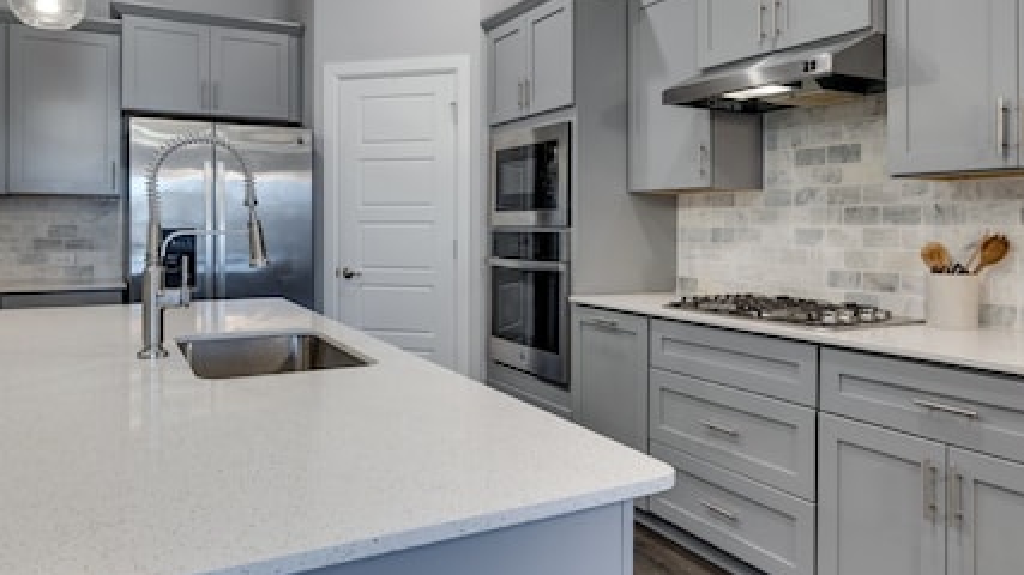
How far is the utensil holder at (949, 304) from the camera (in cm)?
240.2
